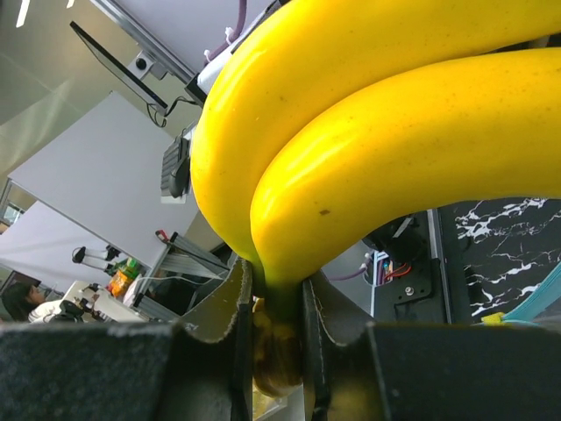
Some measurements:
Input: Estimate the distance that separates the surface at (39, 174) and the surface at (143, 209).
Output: 61.5 cm.
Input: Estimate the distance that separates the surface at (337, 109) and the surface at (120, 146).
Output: 259.8 cm.
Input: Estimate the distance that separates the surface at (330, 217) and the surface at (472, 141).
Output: 3.9 cm.
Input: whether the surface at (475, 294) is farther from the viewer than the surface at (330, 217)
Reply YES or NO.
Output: YES.
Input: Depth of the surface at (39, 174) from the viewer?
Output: 201.6 cm.
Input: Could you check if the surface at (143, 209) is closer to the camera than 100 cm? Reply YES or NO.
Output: NO.
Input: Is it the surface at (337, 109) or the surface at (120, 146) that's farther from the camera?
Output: The surface at (120, 146).
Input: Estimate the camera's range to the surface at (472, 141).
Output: 8.0 cm.
